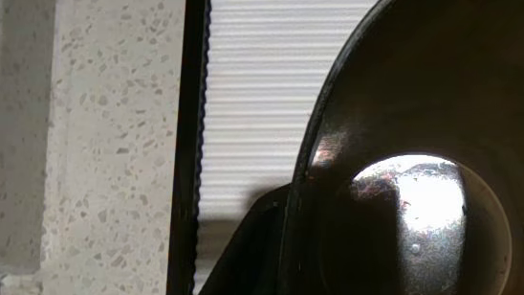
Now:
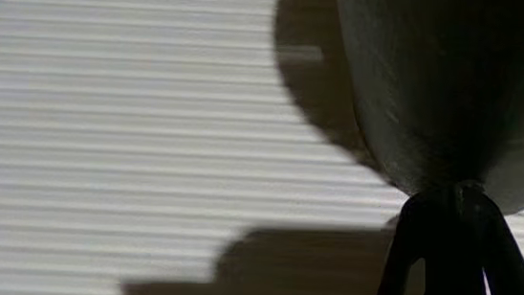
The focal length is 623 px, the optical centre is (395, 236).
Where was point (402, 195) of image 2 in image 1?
hidden
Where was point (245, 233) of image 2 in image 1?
hidden
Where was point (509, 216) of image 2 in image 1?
out of view
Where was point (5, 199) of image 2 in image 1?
[252, 111]
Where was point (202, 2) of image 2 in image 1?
out of view
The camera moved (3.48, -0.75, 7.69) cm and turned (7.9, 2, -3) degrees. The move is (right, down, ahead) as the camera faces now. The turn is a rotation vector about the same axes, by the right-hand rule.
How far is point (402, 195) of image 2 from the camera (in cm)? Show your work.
In image 1: hidden, so can't triangulate
Estimated depth ≈ 14.7 cm
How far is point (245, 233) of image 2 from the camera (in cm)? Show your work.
In image 1: hidden, so can't triangulate
Estimated depth ≈ 14.3 cm
